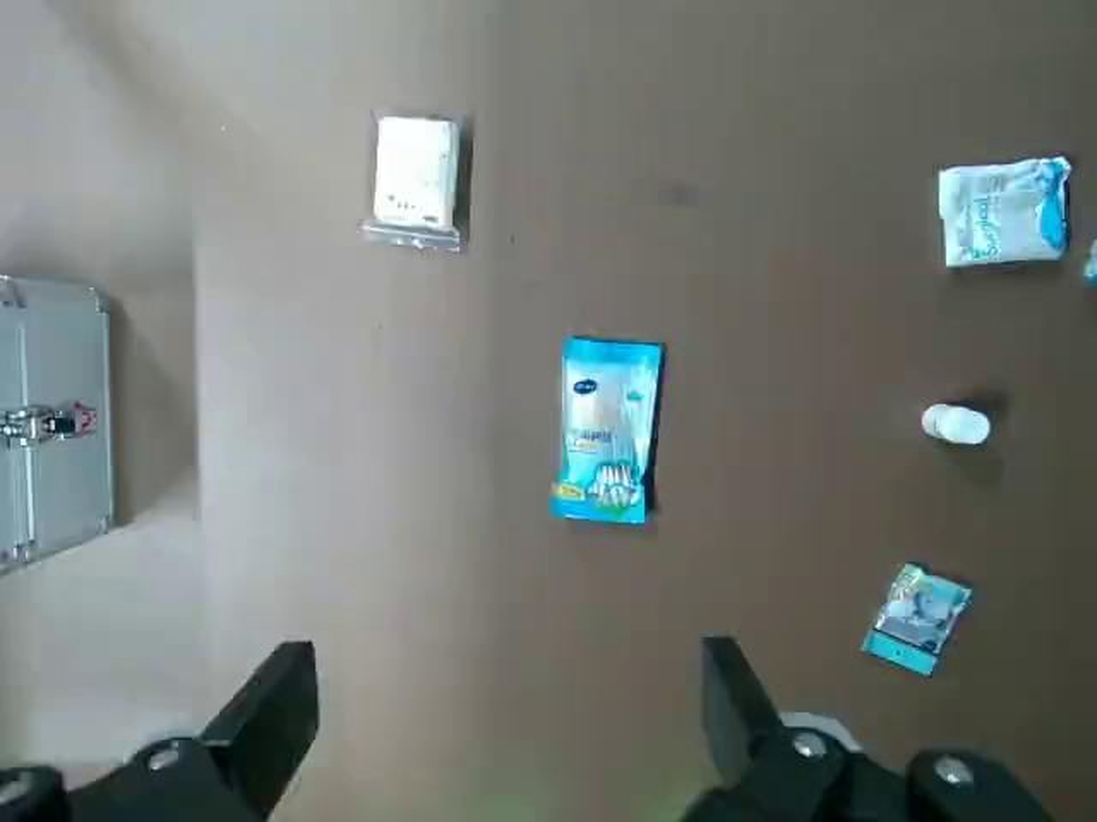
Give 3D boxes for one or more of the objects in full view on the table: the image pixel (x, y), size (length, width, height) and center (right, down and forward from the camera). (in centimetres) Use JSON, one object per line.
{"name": "white packet", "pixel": [419, 165], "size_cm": [11.7, 9.7, 1.9], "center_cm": [-12.5, -21.6, 62.8]}

